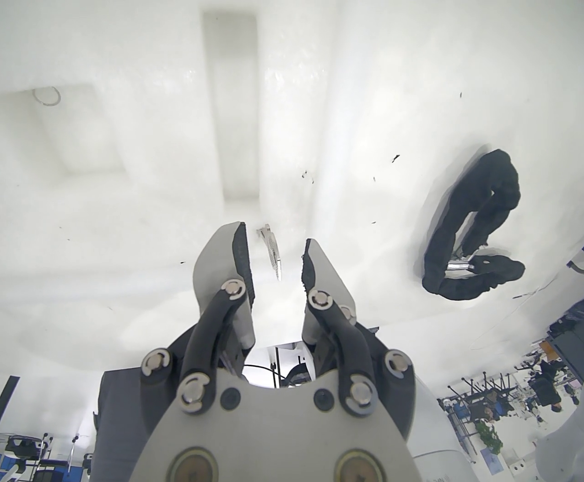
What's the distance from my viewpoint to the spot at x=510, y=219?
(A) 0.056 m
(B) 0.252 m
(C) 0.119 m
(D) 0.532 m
B
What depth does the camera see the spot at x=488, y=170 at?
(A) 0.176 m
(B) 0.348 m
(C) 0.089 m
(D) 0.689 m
A
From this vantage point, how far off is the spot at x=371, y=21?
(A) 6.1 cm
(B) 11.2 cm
B
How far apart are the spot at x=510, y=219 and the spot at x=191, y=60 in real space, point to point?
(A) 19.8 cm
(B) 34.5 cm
B
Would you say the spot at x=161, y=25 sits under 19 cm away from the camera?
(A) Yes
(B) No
A
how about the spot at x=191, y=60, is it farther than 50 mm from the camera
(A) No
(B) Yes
B
